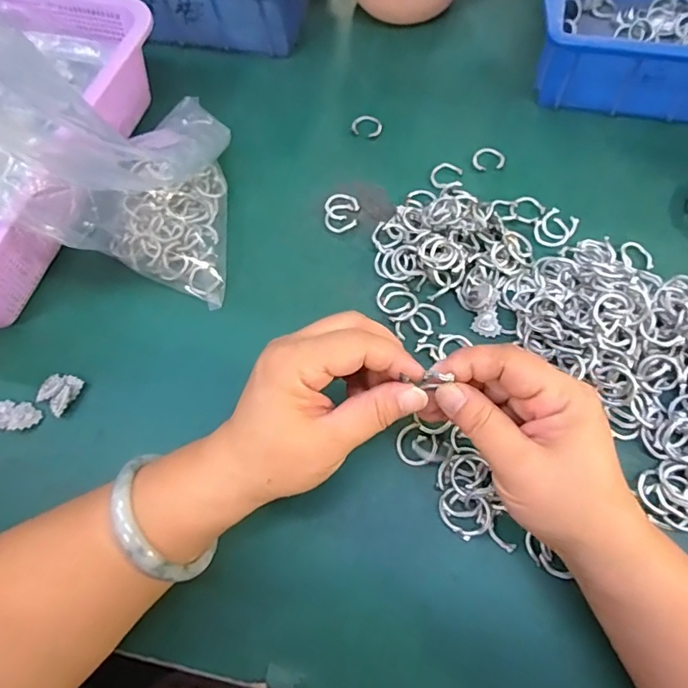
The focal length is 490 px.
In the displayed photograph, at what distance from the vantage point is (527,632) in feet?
0.911

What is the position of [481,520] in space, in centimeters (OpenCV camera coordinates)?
(8.2, 10.4, 29.5)

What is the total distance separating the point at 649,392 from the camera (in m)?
0.312

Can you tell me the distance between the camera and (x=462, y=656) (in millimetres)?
278

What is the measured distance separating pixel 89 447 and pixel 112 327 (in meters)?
0.086

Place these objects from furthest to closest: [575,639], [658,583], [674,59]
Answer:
1. [674,59]
2. [575,639]
3. [658,583]

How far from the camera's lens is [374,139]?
0.409 metres

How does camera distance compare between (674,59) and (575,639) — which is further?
(674,59)

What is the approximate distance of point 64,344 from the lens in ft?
1.186

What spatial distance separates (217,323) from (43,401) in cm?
12.4

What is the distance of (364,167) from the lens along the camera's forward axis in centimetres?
40.1

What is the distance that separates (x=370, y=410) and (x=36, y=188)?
0.834 feet

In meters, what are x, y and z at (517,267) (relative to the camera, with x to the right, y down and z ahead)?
(0.127, -0.057, 0.348)

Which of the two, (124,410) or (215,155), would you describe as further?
(215,155)

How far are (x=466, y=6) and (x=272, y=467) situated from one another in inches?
19.13

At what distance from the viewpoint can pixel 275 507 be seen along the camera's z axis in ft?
1.009

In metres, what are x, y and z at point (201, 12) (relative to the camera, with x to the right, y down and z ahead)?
(-0.129, -0.302, 0.429)

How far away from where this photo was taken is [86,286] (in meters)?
0.379

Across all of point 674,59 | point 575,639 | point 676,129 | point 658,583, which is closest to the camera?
point 658,583

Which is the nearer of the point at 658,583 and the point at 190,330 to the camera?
the point at 658,583

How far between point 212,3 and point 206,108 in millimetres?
92

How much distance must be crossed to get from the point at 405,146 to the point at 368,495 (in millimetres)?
283

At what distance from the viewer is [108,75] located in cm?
34.9
